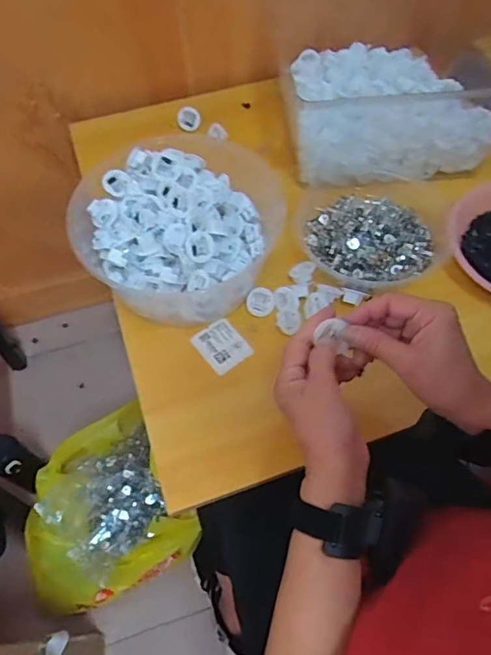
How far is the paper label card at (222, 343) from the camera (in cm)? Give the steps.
Opposite edges: (207, 327), (237, 365)
Physical size: about 5.4 cm
Size in the image = sqrt((237 - 207)^2 + (365 - 327)^2) = 48 px
Focal length: about 500 px
Distance from the camera = focal length * physical size / size in the image = 500 * 5.4 / 48 = 56.2 cm
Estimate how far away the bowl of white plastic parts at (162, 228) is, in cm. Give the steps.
Opposite edges: (66, 228), (282, 228)
Physical size: about 25.5 cm
Size in the image = 282 - 66 = 216 px
Distance from the camera = focal length * physical size / size in the image = 500 * 25.5 / 216 = 59.0 cm
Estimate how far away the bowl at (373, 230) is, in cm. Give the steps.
Opposite edges: (300, 237), (447, 237)
Physical size: about 18.9 cm
Size in the image = 447 - 300 = 147 px
Distance from the camera = focal length * physical size / size in the image = 500 * 18.9 / 147 = 64.3 cm
